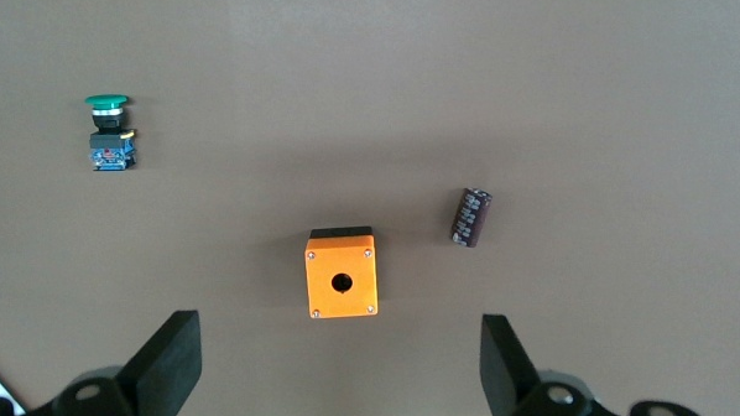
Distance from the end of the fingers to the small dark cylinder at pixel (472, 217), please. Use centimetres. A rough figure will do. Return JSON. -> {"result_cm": 39}
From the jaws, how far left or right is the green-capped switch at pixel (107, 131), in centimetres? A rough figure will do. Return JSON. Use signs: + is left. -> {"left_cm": 27}
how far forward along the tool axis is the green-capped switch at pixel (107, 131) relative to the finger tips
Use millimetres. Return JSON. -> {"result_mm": 343}
